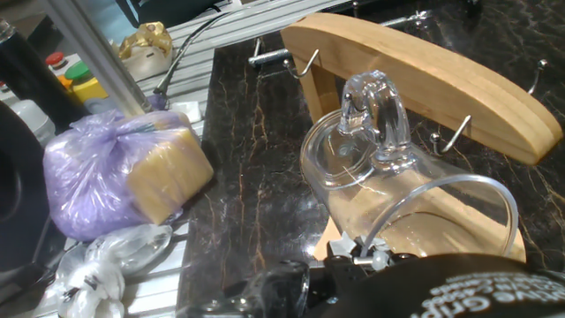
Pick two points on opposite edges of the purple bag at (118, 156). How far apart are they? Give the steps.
Actual size: about 13.4 cm
Edges: (111, 110), (129, 226)
Size in pixels = sqrt((129 - 111)^2 + (226 - 110)^2) = 117 px
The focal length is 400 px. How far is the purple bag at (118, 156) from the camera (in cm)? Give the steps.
Distance = focal length * actual size / size in pixels = 400 * 13.4 / 117 = 45.8 cm
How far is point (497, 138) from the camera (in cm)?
18.7
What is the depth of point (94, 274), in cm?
39.7
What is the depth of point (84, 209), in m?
0.436
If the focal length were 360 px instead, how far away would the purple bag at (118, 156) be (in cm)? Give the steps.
Distance = focal length * actual size / size in pixels = 360 * 13.4 / 117 = 41.2 cm
